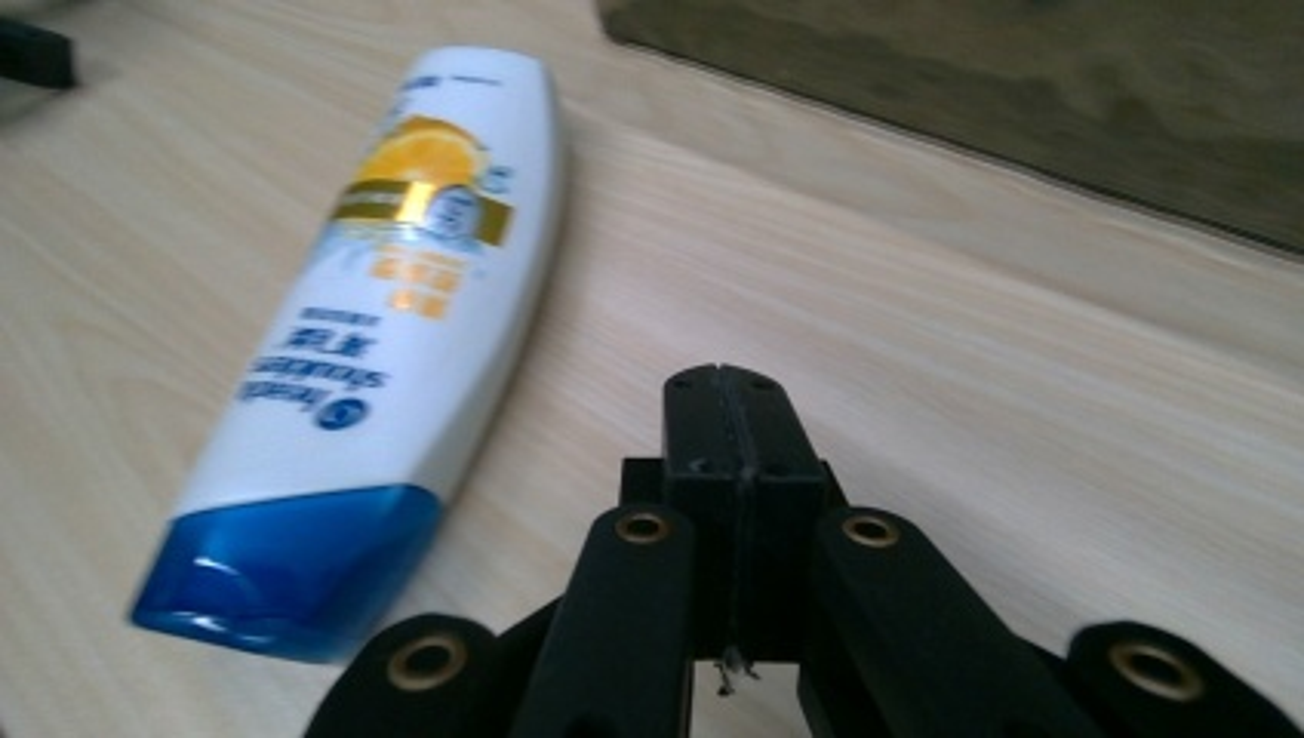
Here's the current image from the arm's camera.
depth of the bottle Estimated at 0.140 metres.
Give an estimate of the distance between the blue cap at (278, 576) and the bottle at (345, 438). That's roughly 0.029 metres.
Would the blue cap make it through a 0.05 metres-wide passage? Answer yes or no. Yes.
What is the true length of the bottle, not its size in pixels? It's about 0.163 metres long.
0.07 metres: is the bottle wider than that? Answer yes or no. No.
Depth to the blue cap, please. Its depth is about 0.128 metres.
